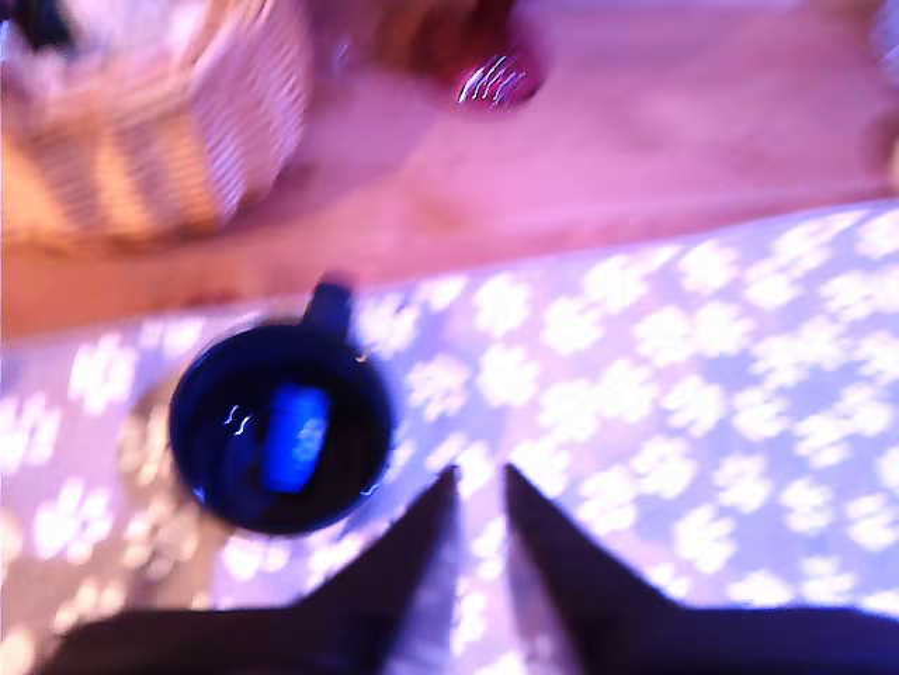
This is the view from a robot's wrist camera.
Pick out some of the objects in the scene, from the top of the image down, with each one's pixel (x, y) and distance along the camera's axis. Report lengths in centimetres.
wicker basket: [142, 163]; 26.5 cm
floral tablecloth: [719, 411]; 36.9 cm
dark blue mug: [231, 436]; 29.5 cm

